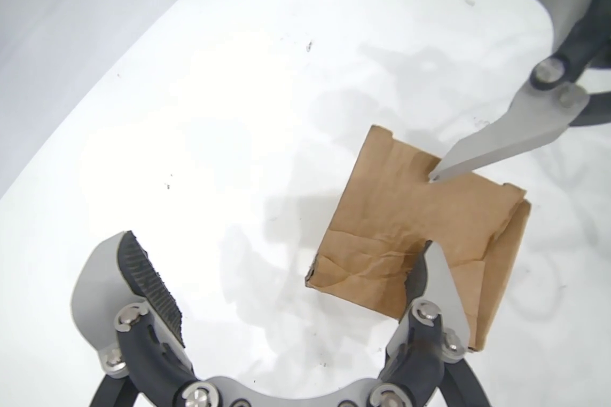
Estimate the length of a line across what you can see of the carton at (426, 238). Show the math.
Physical size ≈ 8.7 cm
Opposite edges: (338, 204), (511, 271)
Apparent size = √((511 − 338)² + (271 − 204)²) = 186 px
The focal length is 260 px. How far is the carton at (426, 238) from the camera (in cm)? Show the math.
Depth = focal length × physical size ÷ apparent size = 260 × 8.7 ÷ 186 = 12.2 cm
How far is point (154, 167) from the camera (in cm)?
21.8
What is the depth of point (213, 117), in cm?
22.1
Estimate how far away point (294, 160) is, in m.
0.211
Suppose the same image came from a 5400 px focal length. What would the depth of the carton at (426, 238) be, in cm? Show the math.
Depth = focal length × physical size ÷ apparent size = 5400 × 8.7 ÷ 186 = 252.6 cm
